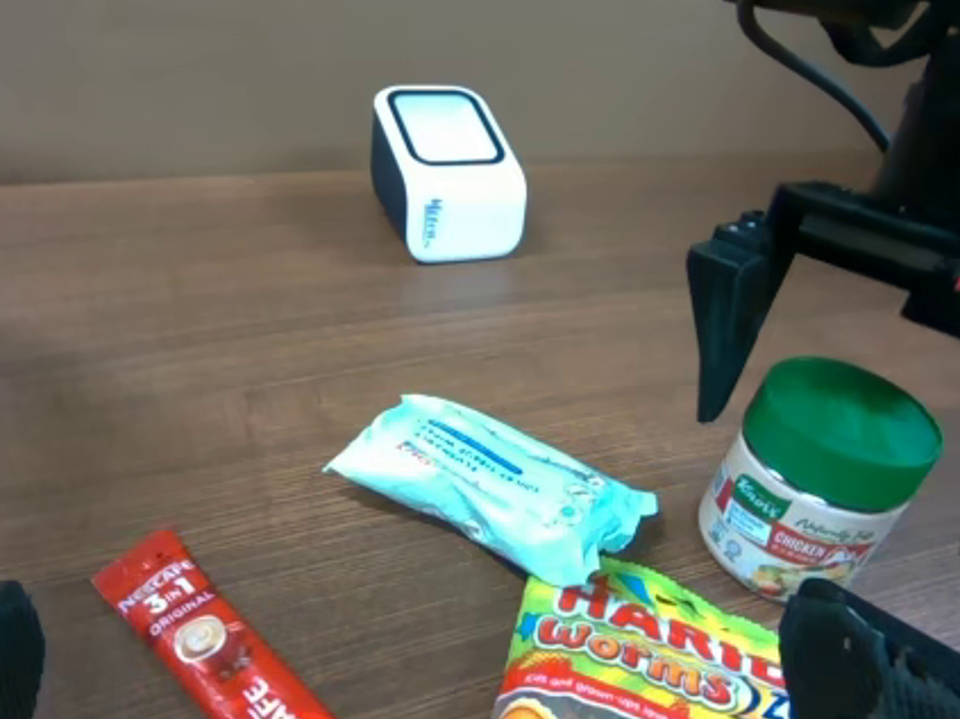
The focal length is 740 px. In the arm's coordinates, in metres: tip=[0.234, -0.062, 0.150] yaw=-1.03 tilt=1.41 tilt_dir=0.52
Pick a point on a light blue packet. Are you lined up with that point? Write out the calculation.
Light blue packet: at (455, 463)
Going straight down, the gripper lands: below the picture
Error right in the picture ~ 0.031 m
Error up in the picture ~ 0.177 m
Picture right, in the arm's axes = (cos(yaw), sin(yaw)) = (cos(-1.03), sin(-1.03)) = (0.515, -0.857)
Picture up, in the arm's axes = (-sin(yaw), cos(yaw)) = (0.857, 0.515)
Move = error right * picture right + error up * picture up = 0.031 * (0.515, -0.857) + 0.177 * (0.857, 0.515) = (0.168, 0.065) m
New position = tip + move = (0.234, -0.062) + (0.168, 0.065) = (0.402, 0.003) m
Distance to move = sqrt(0.168**2 + 0.065**2) = 0.180 m
Lined up (within 0.02 m)? 0.180 >= 0.02, so no
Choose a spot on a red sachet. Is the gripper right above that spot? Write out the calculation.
Red sachet: at (264, 708)
Going straight down, the gripper lands: below the picture
Error right in the picture ~ -0.034 m
Error up in the picture ~ 0.071 m
Picture right, in the arm's axes = (cos(yaw), sin(yaw)) = (cos(-1.03), sin(-1.03)) = (0.515, -0.857)
Picture up, in the arm's axes = (-sin(yaw), cos(yaw)) = (0.857, 0.515)
Move = error right * picture right + error up * picture up = -0.034 * (0.515, -0.857) + 0.071 * (0.857, 0.515) = (0.043, 0.066) m
New position = tip + move = (0.234, -0.062) + (0.043, 0.066) = (0.277, 0.004) m
Distance to move = sqrt(0.043**2 + 0.066**2) = 0.079 m
Lined up (within 0.02 m)? 0.079 >= 0.02, so no
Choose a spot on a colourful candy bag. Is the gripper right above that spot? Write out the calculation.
Colourful candy bag: at (641, 677)
Going straight down, the gripper lands: below the picture
Error right in the picture ~ 0.089 m
Error up in the picture ~ 0.078 m
Picture right, in the arm's axes = (cos(yaw), sin(yaw)) = (cos(-1.03), sin(-1.03)) = (0.515, -0.857)
Picture up, in the arm's axes = (-sin(yaw), cos(yaw)) = (0.857, 0.515)
Move = error right * picture right + error up * picture up = 0.089 * (0.515, -0.857) + 0.078 * (0.857, 0.515) = (0.113, -0.036) m
New position = tip + move = (0.234, -0.062) + (0.113, -0.036) = (0.347, -0.098) m
Distance to move = sqrt(0.113**2 + (-0.036)**2) = 0.119 m
Lined up (within 0.02 m)? 0.119 >= 0.02, so no
